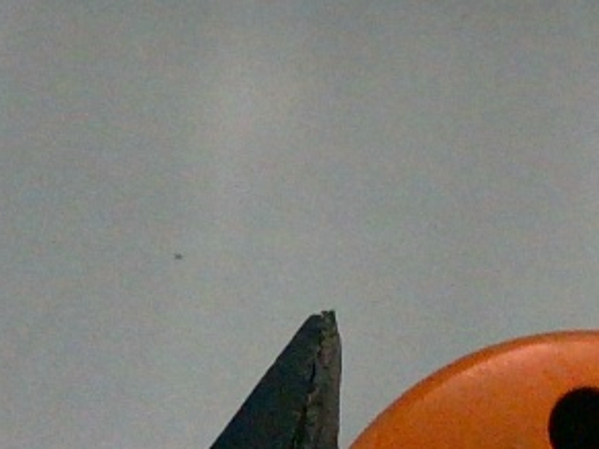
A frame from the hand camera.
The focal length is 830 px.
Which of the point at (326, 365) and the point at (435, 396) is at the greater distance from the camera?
the point at (326, 365)
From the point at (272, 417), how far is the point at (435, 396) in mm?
I get 18mm.
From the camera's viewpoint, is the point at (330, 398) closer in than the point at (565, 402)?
No.
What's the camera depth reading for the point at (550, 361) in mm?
About 67mm from the camera.
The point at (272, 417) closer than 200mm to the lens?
Yes.
